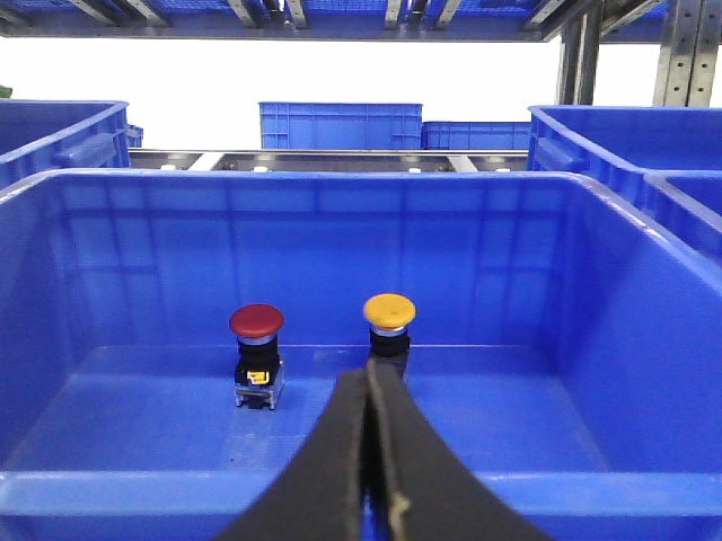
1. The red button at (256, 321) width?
38 mm
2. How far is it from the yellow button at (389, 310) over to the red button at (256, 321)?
97 mm
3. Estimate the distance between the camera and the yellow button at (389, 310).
408 mm
